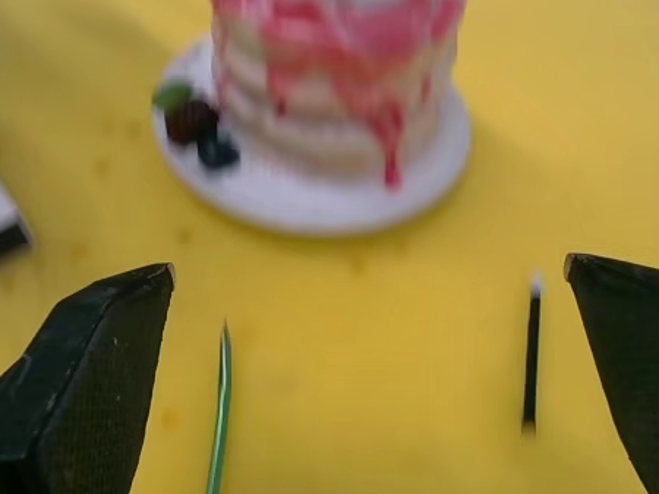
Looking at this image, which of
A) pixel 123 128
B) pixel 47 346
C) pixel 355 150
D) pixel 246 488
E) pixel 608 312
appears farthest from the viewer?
pixel 123 128

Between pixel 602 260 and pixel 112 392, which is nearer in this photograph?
pixel 112 392

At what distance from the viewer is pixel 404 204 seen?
7.72 inches

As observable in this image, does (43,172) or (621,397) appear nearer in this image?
(621,397)

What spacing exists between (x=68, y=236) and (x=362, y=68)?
11.2 cm

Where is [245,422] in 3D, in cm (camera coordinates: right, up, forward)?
(-2.3, -4.9, 16.1)

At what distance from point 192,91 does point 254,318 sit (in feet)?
0.298

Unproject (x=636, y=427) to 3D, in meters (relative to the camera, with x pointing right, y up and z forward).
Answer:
(0.044, -0.026, 0.082)

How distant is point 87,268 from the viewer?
7.25 inches

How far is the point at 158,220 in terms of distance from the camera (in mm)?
198

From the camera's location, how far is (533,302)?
7.54 inches

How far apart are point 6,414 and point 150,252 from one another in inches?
5.27

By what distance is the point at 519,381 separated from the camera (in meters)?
0.176

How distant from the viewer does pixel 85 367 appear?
2.63 inches

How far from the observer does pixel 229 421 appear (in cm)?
16.1

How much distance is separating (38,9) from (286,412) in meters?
0.225

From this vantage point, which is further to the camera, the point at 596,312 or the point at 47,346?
the point at 596,312

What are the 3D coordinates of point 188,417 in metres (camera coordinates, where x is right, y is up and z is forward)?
(-0.039, -0.047, 0.160)

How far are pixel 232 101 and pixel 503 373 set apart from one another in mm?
124

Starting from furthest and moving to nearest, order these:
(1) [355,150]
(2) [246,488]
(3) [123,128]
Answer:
(3) [123,128]
(1) [355,150]
(2) [246,488]

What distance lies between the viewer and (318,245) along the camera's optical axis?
200 mm

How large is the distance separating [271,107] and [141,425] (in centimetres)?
11.8

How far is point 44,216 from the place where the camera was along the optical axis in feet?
0.635
